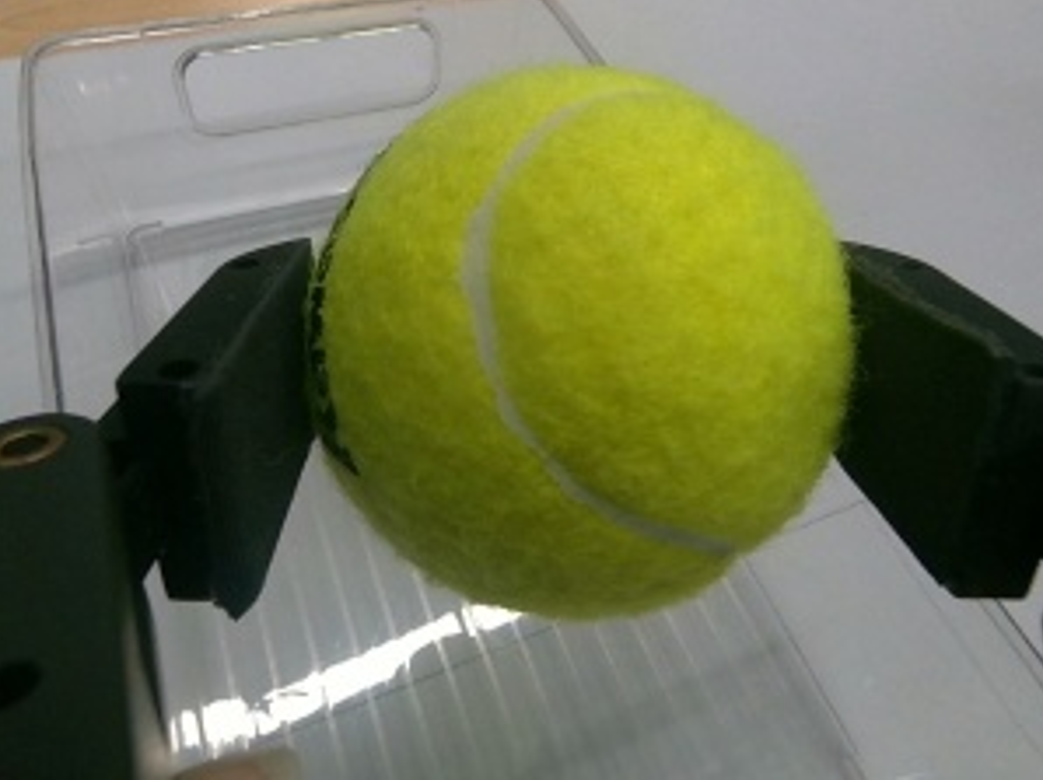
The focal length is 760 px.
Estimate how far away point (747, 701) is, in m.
0.199
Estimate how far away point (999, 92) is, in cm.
38.6
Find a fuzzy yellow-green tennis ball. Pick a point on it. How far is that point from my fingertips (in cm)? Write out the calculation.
Where the fingertips would meet: pixel (551, 327), depth ≈ 10.8 cm
Fuzzy yellow-green tennis ball: pixel (582, 337), depth ≈ 7.8 cm
Forward = object depth - fingertip depth = 7.8 - 10.8 = -3.0 cm
Right of the fingertips ≈ 0.2 cm
Down from the fingertips ≈ 0.2 cm
Total distance = sqrt(forward^2 + right^2 + down^2) = sqrt((-3.0)^2 + 0.2^2 + 0.2^2) = 3.0 cm
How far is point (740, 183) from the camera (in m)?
0.085
